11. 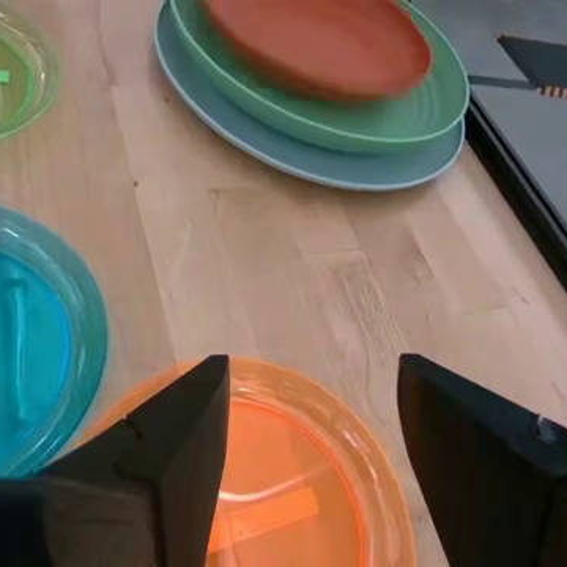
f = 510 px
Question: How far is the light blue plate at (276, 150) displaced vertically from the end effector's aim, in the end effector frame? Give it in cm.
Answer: Up: 2.2cm.

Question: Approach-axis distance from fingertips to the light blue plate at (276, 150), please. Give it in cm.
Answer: Around 25.6cm.

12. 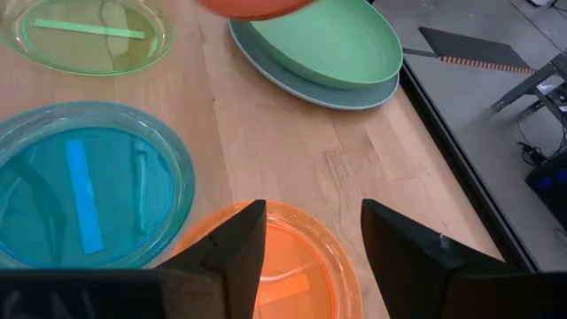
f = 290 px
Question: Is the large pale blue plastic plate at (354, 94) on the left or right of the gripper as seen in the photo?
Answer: Right.

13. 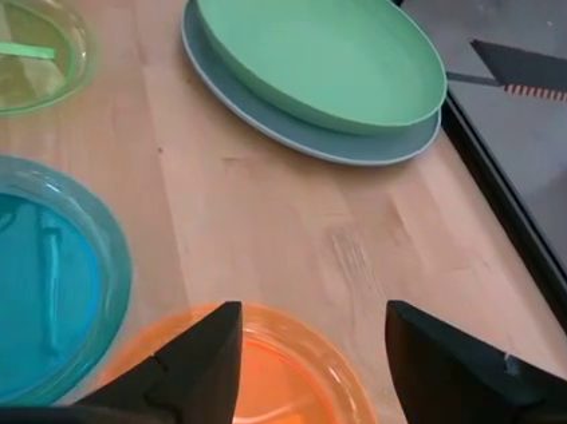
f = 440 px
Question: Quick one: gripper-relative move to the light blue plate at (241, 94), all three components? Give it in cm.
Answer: Left: 3.3cm, up: 4.7cm and forward: 26.5cm.

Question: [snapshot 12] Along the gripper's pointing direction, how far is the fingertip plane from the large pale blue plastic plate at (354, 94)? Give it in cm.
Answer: Around 27.8cm.

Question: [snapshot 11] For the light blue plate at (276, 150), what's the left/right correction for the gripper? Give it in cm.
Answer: Left: 0.1cm.

